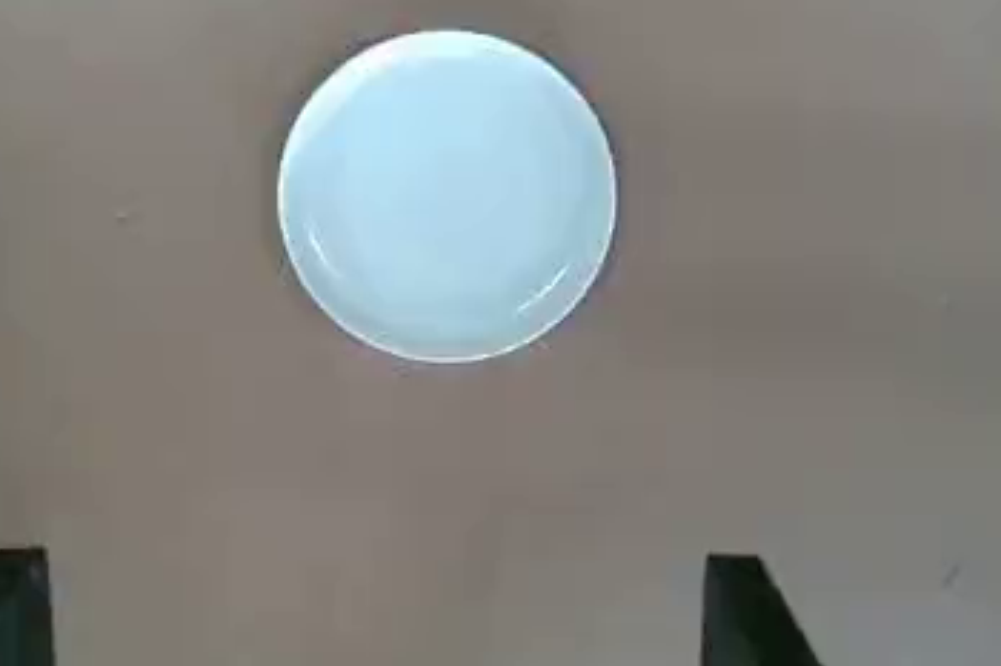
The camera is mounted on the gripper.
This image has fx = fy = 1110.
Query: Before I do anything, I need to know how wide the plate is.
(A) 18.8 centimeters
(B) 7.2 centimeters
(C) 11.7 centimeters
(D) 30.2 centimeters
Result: A
